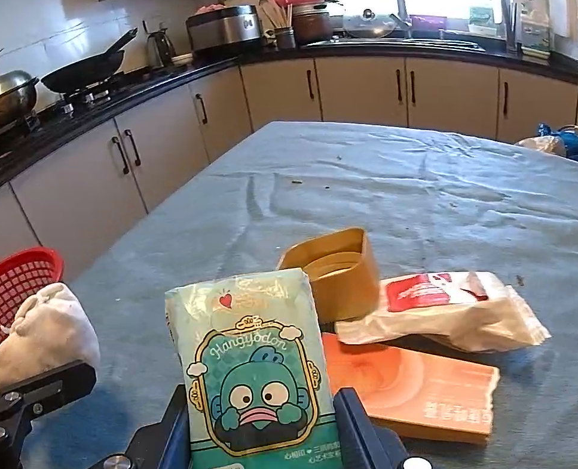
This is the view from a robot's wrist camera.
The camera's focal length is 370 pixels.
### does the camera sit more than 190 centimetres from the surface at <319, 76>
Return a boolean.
False

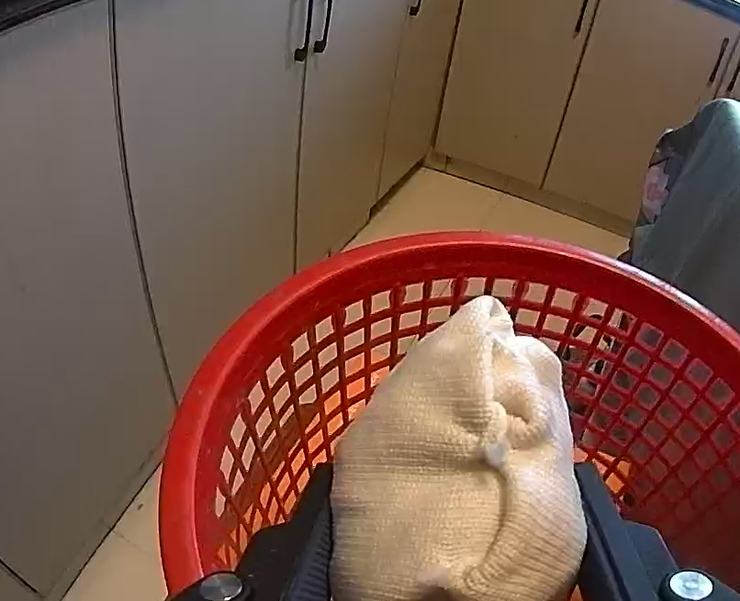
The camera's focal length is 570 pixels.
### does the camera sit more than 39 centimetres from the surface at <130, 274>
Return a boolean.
True

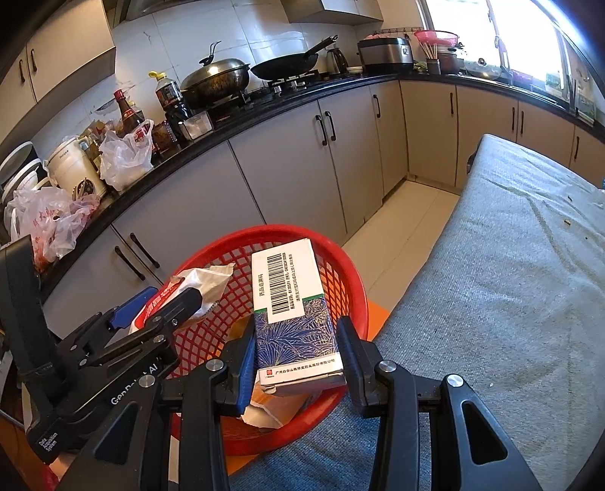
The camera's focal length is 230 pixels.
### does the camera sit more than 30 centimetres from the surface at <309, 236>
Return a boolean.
False

